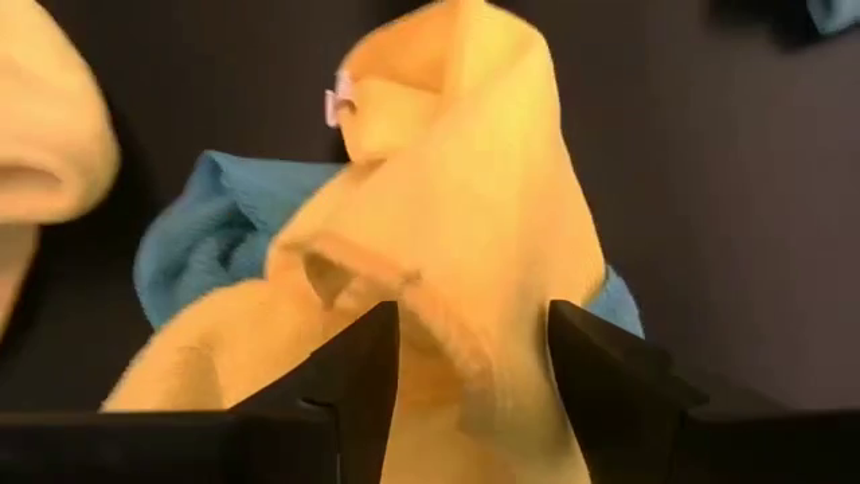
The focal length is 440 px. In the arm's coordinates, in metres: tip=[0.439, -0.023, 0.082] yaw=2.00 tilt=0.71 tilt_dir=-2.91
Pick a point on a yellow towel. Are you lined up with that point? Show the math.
Yellow towel: at (446, 227)
Where the gripper would land, going straight down: (473, 317)
Error right in the image ≈ -0.007 m
Error up in the image ≈ 0.023 m
Image right, in the arm's axes = (cos(yaw), sin(yaw)) = (cos(2.00), sin(2.00)) = (-0.416, 0.909)
Image up, in the arm's axes = (-sin(yaw), cos(yaw)) = (-0.909, -0.416)
Move = error right × image right + error up × image up = -0.007 × (-0.416, 0.909) + 0.023 × (-0.909, -0.416) = (-0.018, -0.016) m
Target = tip + move = (0.439, -0.023) + (-0.018, -0.016) = (0.421, -0.039) m
Distance to move = √((-0.018)² + (-0.016)²) = 0.024 m
Lined up (within 0.02 m)? 0.024 ≥ 0.02, so no
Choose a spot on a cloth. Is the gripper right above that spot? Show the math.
Cloth: at (202, 253)
Where the gripper would land, going straight down: (473, 317)
Error right in the image ≈ -0.087 m
Error up in the image ≈ 0.031 m
Image right, in the arm's axes = (cos(yaw), sin(yaw)) = (cos(2.00), sin(2.00)) = (-0.416, 0.909)
Image up, in the arm's axes = (-sin(yaw), cos(yaw)) = (-0.909, -0.416)
Move = error right × image right + error up × image up = -0.087 × (-0.416, 0.909) + 0.031 × (-0.909, -0.416) = (0.008, -0.092) m
Target = tip + move = (0.439, -0.023) + (0.008, -0.092) = (0.447, -0.115) m
Distance to move = √(0.008² + (-0.092)²) = 0.092 m
Lined up (within 0.02 m)? 0.092 ≥ 0.02, so no
